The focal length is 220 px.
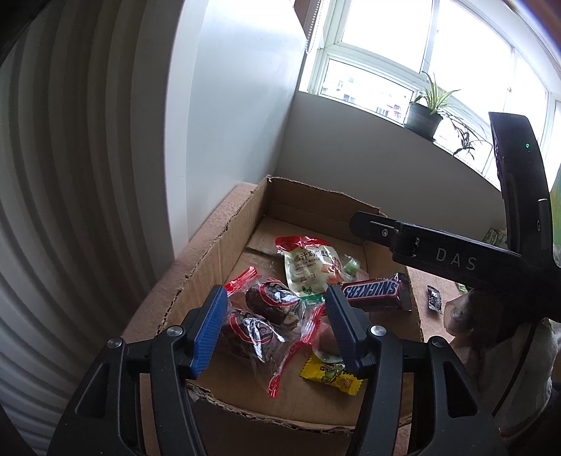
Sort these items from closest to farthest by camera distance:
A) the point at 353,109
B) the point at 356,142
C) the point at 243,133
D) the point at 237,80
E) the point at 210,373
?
the point at 210,373 → the point at 237,80 → the point at 243,133 → the point at 353,109 → the point at 356,142

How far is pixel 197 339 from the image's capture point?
0.07 m

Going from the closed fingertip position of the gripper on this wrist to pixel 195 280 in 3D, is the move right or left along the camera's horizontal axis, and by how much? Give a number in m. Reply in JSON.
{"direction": "left", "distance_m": 0.054}

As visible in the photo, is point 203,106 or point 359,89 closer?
point 203,106

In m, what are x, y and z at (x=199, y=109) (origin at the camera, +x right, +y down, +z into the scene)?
(-0.076, -0.122, 0.178)

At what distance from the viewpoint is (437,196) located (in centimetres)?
70.8

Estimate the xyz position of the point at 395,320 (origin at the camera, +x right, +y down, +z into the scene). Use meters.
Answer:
(0.105, 0.077, 0.159)

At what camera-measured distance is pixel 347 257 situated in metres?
0.27

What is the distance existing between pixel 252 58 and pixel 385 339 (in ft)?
1.13

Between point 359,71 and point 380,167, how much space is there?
37.38 inches

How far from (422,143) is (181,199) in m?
0.82

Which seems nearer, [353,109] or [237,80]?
[237,80]

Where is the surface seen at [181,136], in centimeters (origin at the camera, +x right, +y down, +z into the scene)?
(-8.1, -8.2, 15.9)

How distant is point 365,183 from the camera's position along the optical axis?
2.508ft

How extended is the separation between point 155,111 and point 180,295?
0.428 ft

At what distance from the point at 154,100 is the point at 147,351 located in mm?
157

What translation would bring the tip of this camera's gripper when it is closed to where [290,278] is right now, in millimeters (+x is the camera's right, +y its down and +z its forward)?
(14, 12, 88)

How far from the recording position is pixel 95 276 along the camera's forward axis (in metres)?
0.23

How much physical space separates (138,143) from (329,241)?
25.4 centimetres

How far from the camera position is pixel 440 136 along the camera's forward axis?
45.46 inches

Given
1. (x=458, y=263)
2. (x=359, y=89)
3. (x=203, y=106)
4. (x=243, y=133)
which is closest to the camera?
(x=458, y=263)

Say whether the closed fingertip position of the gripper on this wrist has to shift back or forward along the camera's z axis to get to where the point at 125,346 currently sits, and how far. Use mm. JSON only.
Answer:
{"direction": "back", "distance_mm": 68}

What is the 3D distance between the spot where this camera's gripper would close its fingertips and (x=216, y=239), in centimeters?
6.4

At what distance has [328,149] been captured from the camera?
728mm

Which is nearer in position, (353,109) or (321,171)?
(353,109)

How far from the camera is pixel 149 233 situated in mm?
202

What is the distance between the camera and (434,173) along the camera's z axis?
2.173 ft
